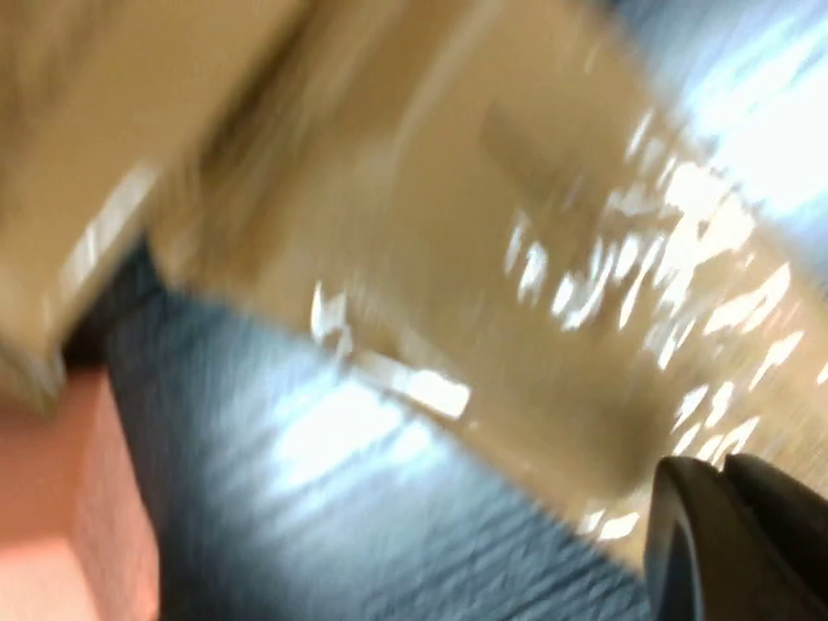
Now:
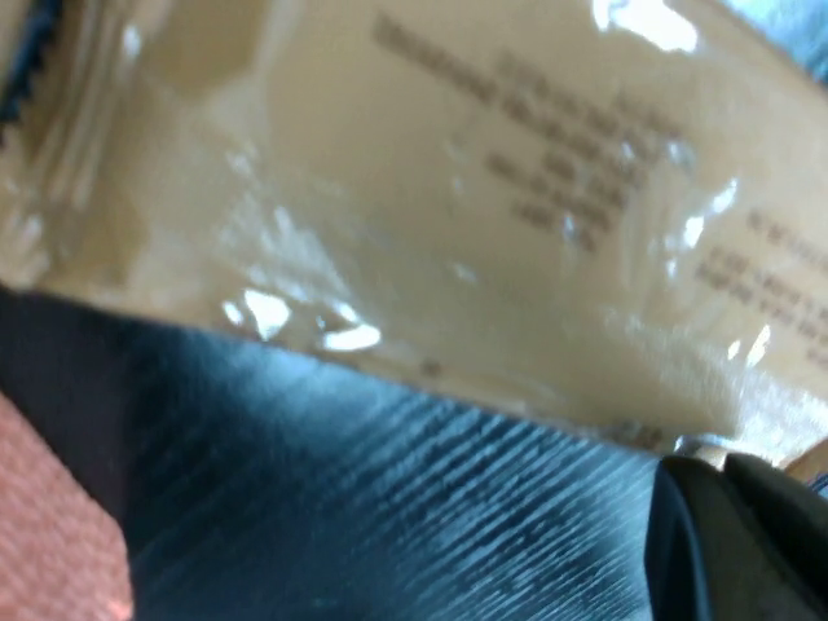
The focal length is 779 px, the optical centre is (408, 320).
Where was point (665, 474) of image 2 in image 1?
on the gripper
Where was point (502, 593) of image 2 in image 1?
out of view
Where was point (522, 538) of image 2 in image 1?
out of view
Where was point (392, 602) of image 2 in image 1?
out of view
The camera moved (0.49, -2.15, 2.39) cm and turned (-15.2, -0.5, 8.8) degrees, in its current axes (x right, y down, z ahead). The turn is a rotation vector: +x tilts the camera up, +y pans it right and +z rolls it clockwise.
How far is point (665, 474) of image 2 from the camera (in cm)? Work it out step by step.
Same point in image 1: it moves with the camera, so can't triangulate
Depth ~ 10.7 cm
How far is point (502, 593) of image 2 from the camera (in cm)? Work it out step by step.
Same point in image 1: out of view, so can't triangulate
Depth ~ 16.5 cm
